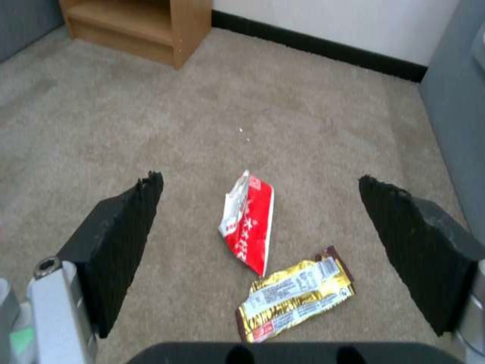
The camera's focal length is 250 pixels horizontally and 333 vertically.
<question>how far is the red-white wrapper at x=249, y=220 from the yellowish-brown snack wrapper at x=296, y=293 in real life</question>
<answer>Around 5.0 inches.</answer>
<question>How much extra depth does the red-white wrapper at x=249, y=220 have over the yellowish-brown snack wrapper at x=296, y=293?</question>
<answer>2.4 inches more distance.</answer>
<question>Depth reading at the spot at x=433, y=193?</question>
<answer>It's about 23.2 inches away.</answer>
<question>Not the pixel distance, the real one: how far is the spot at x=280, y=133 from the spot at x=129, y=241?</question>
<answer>Around 23.3 inches.</answer>
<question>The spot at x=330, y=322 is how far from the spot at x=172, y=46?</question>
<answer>It's about 27.5 inches.</answer>
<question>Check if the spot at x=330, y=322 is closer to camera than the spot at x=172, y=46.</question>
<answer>Yes</answer>
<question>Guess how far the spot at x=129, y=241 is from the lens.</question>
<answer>3.7 inches.</answer>
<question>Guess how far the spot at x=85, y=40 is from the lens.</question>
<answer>About 32.6 inches from the camera.</answer>
